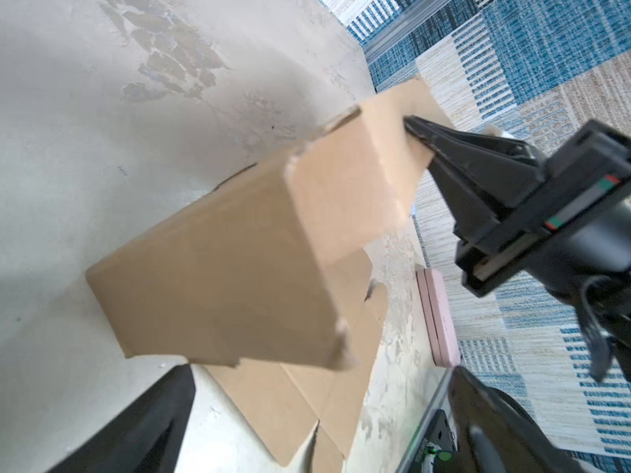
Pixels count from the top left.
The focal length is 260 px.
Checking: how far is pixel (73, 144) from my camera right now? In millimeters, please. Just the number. 155
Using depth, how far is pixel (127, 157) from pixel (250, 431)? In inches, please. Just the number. 7.7
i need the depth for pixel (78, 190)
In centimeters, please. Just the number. 15.2
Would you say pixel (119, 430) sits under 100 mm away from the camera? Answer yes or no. Yes.
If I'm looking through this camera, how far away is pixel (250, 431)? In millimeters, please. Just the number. 192
